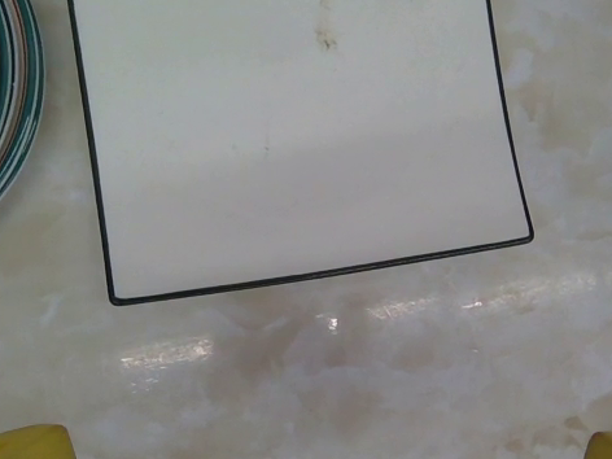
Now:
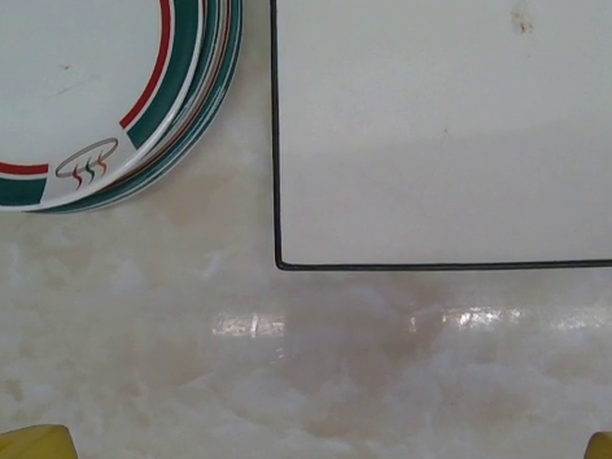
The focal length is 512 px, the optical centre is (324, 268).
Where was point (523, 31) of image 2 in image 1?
[328, 48]
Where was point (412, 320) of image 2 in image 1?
[262, 335]
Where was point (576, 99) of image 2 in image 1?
[386, 107]
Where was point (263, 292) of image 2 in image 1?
[108, 329]
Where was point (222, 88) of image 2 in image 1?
[29, 128]
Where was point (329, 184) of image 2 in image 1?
[161, 213]
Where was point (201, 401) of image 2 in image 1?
hidden
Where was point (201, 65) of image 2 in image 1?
out of view
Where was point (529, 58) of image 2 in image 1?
[338, 73]
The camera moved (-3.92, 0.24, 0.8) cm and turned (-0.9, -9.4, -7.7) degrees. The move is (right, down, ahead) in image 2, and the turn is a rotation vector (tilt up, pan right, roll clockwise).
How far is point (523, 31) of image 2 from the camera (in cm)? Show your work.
Same point in image 1: (328, 48)
Lens distortion: small
With the camera's turn undone = (328, 48) rotated by (0.9, 9.4, 7.7) degrees = (444, 42)
Disparity in x = 444 - 523 = -79 px
Pixels from centre = 444 - 324 = 120 px
Depth = (focal length · move right - pixels from centre · move ahead) / disparity = (512 · (-3.92) - 120 · 0.8) / (-79) = (-2007.04 - 96) / (-79) = -2103.04 / (-79) = 26.6 cm
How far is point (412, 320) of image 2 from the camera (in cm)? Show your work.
Same point in image 1: (262, 335)
Lens distortion: small
With the camera's turn undone = (262, 335) rotated by (0.9, 9.4, 7.7) degrees = (338, 323)
Disparity in x = 338 - 412 = -74 px
Pixels from centre = 338 - 324 = 14 px
Depth = (focal length · move right - pixels from centre · move ahead) / disparity = (512 · (-3.92) - 14 · 0.8) / (-74) = (-2007.04 - 11.2) / (-74) = -2018.24 / (-74) = 27.3 cm
